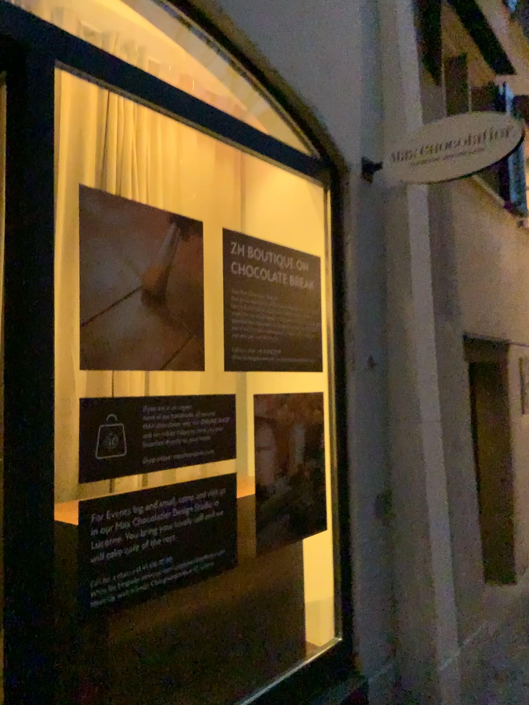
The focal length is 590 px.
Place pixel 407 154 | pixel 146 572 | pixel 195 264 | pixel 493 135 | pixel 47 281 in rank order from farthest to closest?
pixel 407 154, pixel 493 135, pixel 195 264, pixel 146 572, pixel 47 281

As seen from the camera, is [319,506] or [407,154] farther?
[407,154]

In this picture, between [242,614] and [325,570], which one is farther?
[325,570]

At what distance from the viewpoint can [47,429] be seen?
4.99ft

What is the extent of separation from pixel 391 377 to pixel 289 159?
45.5 inches

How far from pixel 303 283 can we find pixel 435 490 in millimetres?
1271

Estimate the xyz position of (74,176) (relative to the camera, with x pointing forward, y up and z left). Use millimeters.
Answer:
(2416, 693, 776)

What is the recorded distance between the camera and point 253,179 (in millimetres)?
3205

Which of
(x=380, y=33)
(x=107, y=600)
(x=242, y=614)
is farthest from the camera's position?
(x=380, y=33)

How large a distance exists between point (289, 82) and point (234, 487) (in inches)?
63.8

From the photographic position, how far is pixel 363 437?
8.98ft

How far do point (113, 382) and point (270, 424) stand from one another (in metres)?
0.62

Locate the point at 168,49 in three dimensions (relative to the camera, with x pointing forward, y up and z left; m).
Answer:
(2.51, 1.26, 0.41)

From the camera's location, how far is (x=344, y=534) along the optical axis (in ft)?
8.66

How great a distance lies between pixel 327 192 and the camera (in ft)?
8.91

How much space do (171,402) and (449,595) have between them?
1.94 metres

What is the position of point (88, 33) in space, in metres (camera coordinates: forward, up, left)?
(2.43, 1.29, 0.72)

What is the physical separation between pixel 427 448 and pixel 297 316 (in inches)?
40.1

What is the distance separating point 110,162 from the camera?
2.52 meters

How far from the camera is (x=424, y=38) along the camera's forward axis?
129 inches

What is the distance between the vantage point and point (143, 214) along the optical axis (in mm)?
1841

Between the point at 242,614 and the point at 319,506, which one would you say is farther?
the point at 319,506

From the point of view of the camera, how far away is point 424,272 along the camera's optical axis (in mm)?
3043
